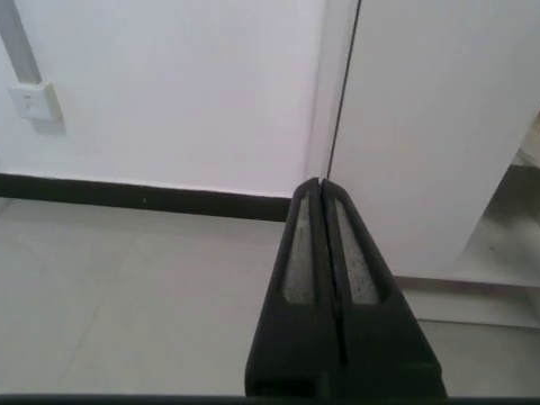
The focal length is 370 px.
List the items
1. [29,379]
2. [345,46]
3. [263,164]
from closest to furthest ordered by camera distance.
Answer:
[345,46], [29,379], [263,164]

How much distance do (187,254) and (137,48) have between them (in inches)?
14.55

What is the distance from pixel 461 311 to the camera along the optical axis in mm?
645

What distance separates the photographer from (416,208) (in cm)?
47.2

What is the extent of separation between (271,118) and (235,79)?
0.09 metres

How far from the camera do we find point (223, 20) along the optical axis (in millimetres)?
572

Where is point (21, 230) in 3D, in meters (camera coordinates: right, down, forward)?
(-0.485, 0.054, 0.725)

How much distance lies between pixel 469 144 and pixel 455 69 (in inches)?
3.75

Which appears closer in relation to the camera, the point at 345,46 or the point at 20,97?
the point at 345,46

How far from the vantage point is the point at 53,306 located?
61.4cm

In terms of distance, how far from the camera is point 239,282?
66.5cm

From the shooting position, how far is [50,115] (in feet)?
2.15

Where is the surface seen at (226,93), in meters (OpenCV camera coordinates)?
(-0.076, -0.189, 0.637)

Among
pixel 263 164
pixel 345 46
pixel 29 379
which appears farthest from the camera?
pixel 263 164

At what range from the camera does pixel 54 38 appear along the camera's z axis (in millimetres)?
601

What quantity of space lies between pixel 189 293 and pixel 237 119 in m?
0.32

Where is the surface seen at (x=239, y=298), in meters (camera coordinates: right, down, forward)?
(-0.056, 0.170, 0.643)

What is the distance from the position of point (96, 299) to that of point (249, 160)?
1.199 ft

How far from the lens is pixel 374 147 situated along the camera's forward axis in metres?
0.42

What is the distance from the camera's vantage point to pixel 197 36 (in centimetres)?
58.7

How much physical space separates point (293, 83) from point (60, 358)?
1.861 ft

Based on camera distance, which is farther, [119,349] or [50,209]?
[50,209]

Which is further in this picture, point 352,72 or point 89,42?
point 89,42
